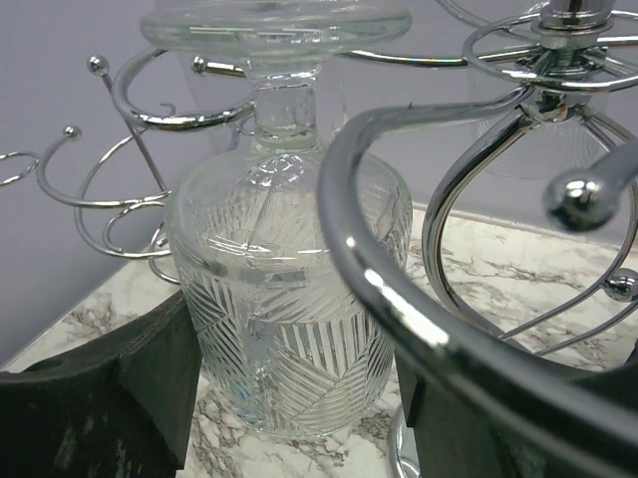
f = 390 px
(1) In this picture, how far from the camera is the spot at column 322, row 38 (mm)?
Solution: Approx. 76 mm
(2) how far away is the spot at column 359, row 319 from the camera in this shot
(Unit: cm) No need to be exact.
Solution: Approx. 10 cm
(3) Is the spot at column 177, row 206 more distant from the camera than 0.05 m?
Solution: Yep
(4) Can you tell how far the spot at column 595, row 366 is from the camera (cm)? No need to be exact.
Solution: Approx. 36 cm
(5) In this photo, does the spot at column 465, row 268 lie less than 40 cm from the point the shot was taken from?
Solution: Nope
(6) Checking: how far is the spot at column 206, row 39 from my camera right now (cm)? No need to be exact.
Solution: Approx. 8 cm
